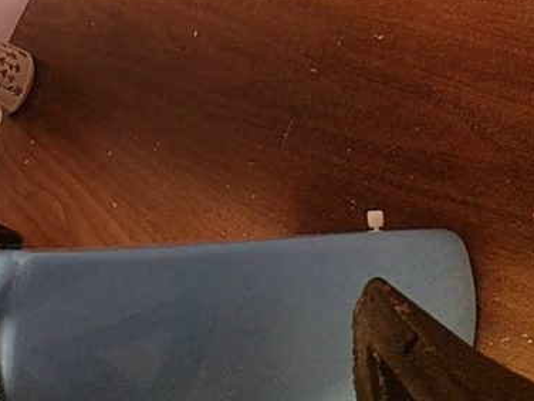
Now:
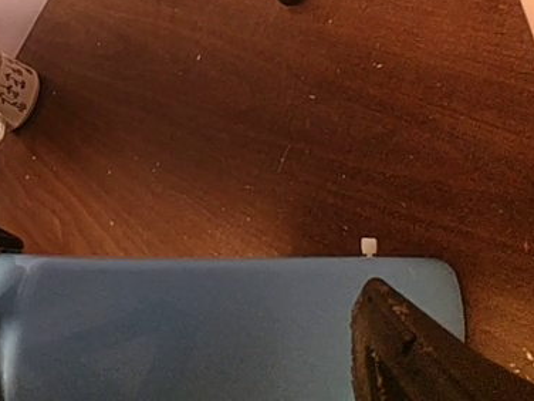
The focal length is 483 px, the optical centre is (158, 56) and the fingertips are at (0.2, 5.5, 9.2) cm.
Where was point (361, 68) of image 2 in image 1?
[362, 40]
